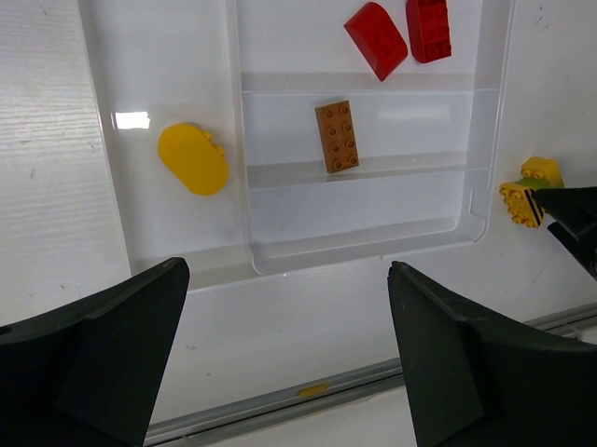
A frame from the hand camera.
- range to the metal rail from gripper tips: 35.0 centimeters
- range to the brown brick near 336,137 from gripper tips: 22.6 centimeters
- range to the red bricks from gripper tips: 26.6 centimeters
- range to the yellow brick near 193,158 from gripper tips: 17.7 centimeters
